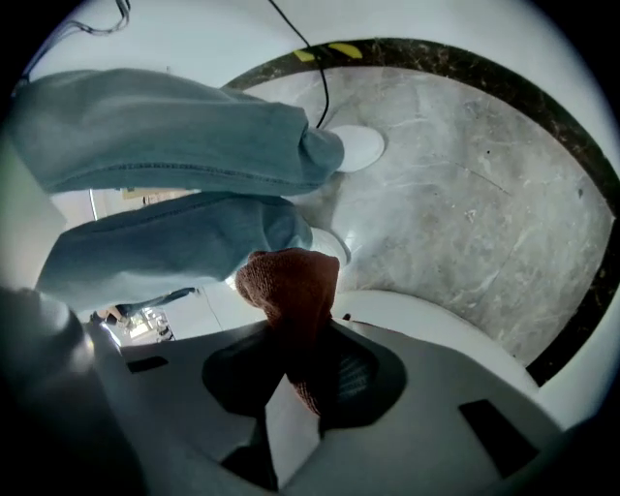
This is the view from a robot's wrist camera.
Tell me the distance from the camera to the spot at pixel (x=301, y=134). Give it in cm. 22.2 cm.
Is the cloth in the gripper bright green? No, it's reddish-brown.
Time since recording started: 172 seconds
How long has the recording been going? 172 seconds
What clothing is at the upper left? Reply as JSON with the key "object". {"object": "blue pants"}
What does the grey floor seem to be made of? It seems to be made of polished stone, like marble.
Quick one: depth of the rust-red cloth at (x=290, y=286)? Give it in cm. 8.6 cm.
